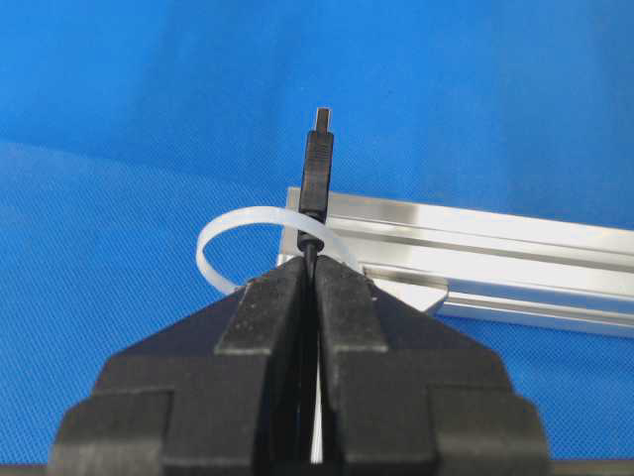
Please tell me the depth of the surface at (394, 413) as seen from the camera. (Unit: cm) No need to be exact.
8cm
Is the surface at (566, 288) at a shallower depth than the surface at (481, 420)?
No
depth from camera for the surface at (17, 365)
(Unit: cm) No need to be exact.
21cm
